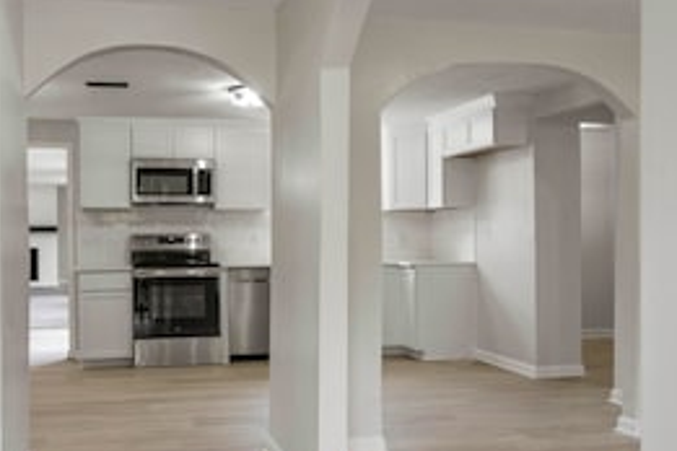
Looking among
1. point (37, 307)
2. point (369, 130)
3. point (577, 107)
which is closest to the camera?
point (369, 130)

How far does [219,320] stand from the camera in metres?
6.46

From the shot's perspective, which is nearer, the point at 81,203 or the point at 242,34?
the point at 242,34

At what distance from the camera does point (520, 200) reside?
625 centimetres

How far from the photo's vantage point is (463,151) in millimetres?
6433

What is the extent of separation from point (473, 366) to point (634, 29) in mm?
3235

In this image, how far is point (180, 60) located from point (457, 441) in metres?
2.83

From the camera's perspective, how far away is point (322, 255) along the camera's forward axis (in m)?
2.86

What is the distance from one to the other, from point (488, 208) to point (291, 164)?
372 centimetres

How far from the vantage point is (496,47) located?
404cm

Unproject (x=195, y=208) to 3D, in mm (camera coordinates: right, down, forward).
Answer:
(-1388, -153, 6831)

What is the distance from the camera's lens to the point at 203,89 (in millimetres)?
5383

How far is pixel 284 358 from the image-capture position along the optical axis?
138 inches

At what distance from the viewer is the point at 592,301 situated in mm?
8126

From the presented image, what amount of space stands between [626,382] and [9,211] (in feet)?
12.1

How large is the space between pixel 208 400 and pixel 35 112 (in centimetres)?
310

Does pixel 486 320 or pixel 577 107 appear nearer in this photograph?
pixel 577 107

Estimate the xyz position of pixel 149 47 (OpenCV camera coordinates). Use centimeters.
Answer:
(-91, -84, 341)

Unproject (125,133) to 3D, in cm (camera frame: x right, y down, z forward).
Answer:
(-195, -83, 644)

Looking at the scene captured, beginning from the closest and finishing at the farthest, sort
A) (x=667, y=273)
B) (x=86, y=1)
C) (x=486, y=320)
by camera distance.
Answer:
(x=667, y=273), (x=86, y=1), (x=486, y=320)

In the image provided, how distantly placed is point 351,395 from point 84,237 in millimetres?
3672

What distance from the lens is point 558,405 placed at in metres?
4.96
